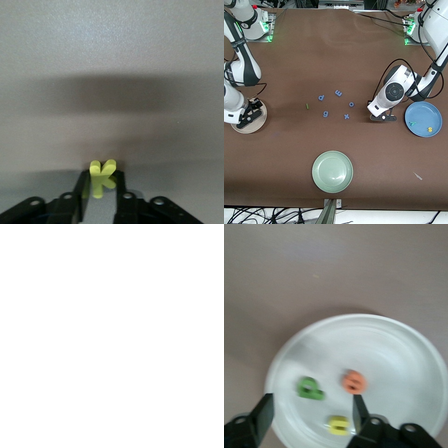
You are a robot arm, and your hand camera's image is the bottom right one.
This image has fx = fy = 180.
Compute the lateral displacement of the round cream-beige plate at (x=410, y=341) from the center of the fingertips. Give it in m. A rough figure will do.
0.10 m right.
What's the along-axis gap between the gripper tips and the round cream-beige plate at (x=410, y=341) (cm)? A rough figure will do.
About 3 cm.
